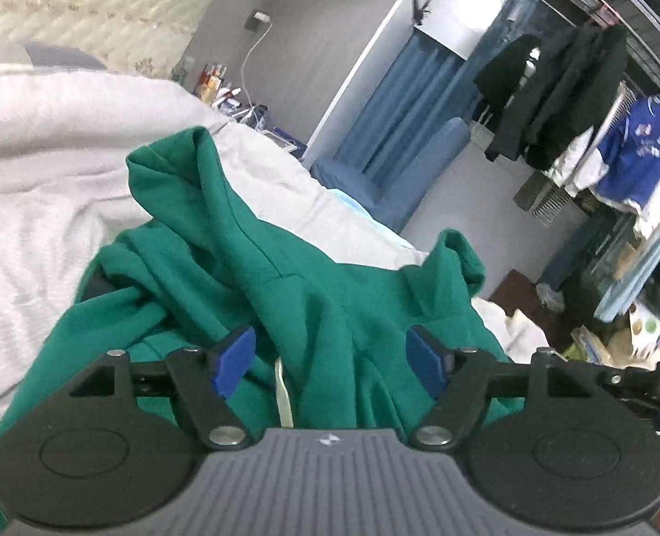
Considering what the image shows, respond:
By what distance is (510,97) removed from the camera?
136.8cm

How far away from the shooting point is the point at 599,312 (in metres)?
1.172

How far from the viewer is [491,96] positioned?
140.0 cm

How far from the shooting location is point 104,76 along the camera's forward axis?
1.190 ft

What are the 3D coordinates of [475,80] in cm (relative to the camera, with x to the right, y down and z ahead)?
(72.4, -92.8, 144.4)

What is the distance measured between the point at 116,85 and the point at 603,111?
1.348m

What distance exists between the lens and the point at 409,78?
172.9cm

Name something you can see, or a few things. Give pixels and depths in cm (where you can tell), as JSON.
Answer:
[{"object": "pale grey quilt", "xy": [41, 181], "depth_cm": 26.8}, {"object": "white drawstring", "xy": [284, 396]}, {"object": "large green hooded sweatshirt", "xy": [313, 293]}, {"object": "blue chair", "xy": [407, 176], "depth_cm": 131.8}]

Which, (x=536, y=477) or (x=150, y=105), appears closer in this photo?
(x=536, y=477)

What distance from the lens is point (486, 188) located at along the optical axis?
6.306 feet

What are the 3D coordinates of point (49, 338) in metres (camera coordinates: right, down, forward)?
(-0.159, 0.042, 0.148)

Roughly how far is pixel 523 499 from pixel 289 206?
1.819ft

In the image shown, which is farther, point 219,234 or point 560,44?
point 560,44

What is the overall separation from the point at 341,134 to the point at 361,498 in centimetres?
181.2

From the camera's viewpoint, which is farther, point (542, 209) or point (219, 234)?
point (542, 209)

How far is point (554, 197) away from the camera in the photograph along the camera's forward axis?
4.615 ft

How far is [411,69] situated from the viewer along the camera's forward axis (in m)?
1.700
